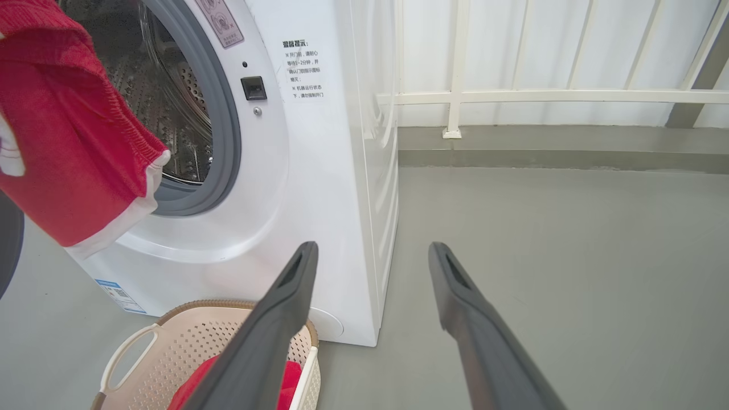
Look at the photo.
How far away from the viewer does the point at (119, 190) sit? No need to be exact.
~29cm

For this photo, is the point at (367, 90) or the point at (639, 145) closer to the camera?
The point at (367, 90)

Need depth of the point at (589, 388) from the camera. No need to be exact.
~45cm

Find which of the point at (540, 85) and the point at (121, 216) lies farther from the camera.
The point at (540, 85)

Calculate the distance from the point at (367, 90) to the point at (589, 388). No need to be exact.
~59cm

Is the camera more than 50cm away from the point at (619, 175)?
Yes

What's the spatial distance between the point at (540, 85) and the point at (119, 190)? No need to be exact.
~131cm

